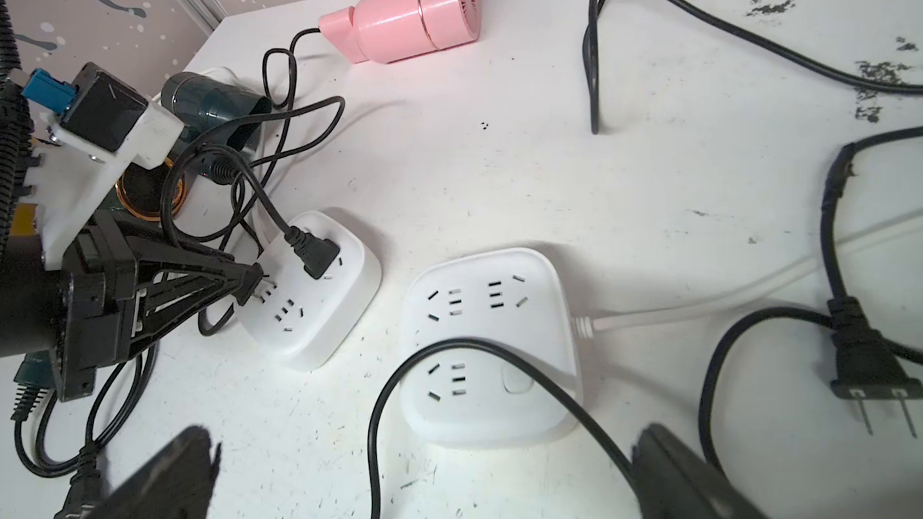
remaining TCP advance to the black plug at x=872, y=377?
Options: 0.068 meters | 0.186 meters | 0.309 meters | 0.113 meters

0.068 meters

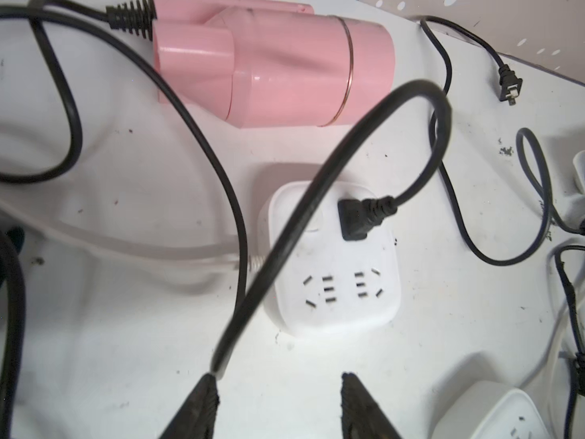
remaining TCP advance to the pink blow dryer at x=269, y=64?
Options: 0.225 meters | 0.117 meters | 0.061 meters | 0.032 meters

0.117 meters

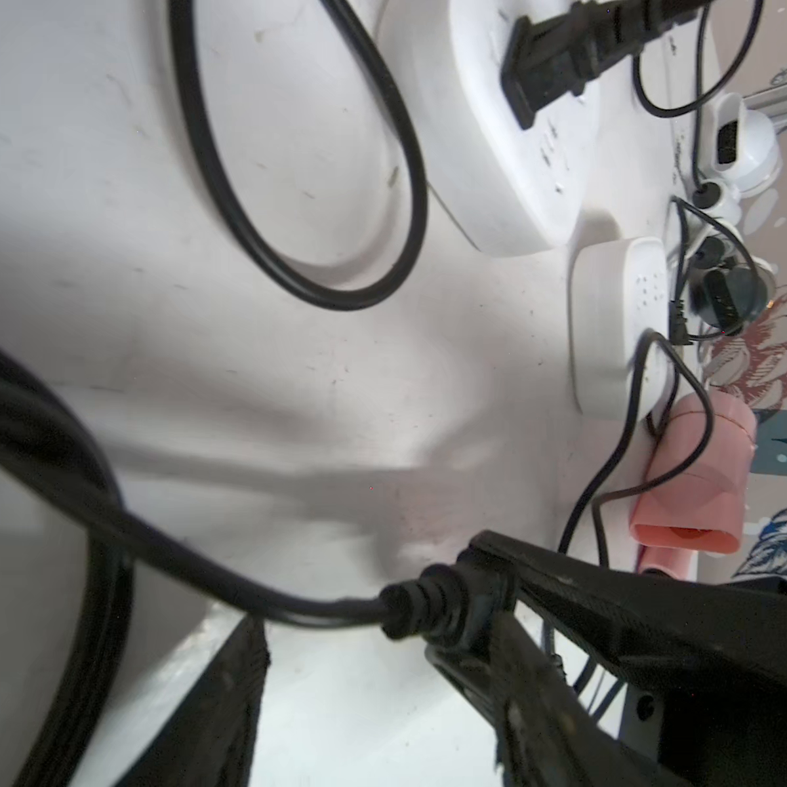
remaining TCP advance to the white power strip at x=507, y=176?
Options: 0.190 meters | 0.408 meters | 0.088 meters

0.088 meters

